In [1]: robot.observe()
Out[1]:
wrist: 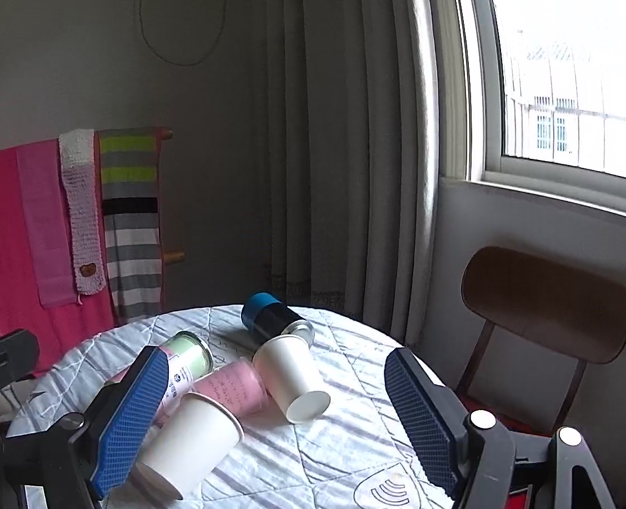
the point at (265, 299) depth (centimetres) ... 51.1
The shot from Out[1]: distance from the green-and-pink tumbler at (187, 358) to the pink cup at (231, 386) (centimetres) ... 7.3
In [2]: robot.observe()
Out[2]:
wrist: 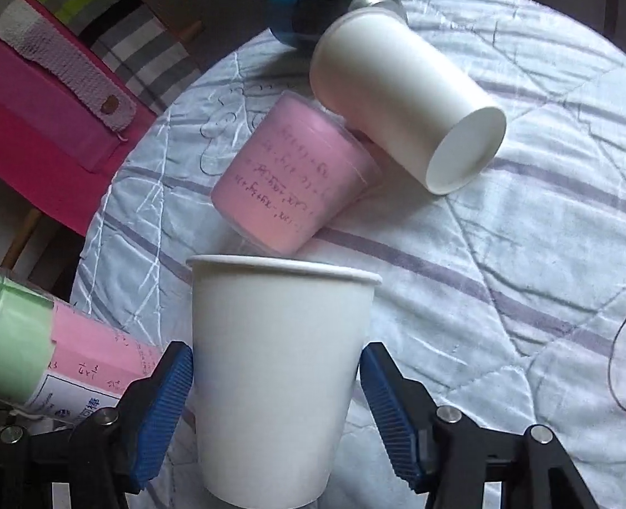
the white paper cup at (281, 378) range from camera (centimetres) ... 8.6
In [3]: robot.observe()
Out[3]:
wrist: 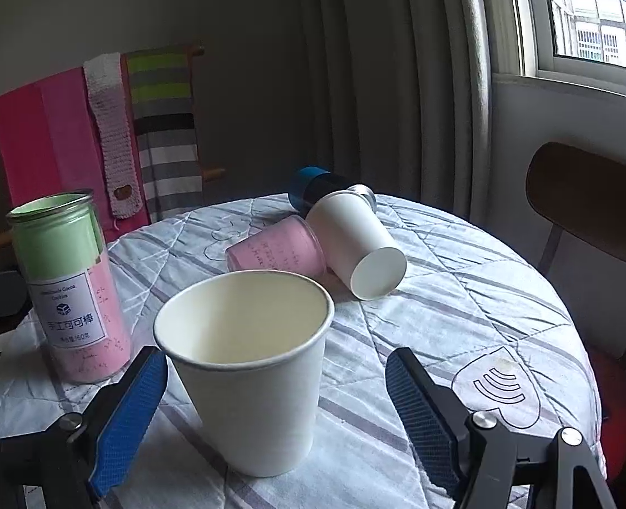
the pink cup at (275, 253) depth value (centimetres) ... 26.8
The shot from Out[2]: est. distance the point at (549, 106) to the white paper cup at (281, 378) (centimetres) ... 18.9
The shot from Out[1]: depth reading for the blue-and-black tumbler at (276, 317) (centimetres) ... 46.7
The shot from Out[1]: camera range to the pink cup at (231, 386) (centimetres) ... 33.0
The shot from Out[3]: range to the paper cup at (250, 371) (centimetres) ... 10.0
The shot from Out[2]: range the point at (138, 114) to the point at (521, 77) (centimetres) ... 96.9
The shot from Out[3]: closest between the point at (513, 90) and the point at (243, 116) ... point at (513, 90)
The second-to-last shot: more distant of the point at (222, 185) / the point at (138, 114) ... point at (138, 114)
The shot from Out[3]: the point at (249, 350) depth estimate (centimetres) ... 16.3
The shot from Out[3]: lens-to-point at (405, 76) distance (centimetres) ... 83.5
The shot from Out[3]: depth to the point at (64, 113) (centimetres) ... 80.4
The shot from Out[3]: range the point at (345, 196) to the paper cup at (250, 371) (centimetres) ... 23.6
